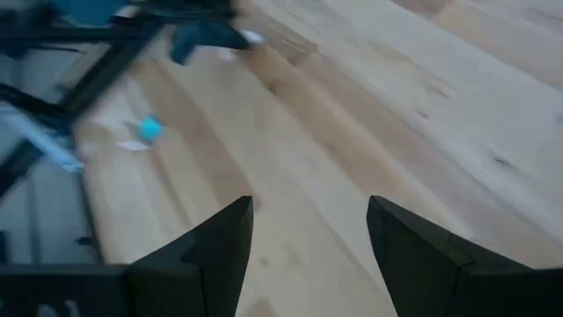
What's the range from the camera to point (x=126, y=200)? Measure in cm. 42.1 centimeters
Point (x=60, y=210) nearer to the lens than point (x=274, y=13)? nope
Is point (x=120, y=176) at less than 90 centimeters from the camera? yep
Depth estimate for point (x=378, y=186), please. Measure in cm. 27.0 centimeters
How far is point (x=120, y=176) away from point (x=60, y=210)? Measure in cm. 14.8 centimeters
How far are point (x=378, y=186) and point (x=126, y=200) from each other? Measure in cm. 35.9 centimeters
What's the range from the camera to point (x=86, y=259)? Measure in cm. 41.6 centimeters
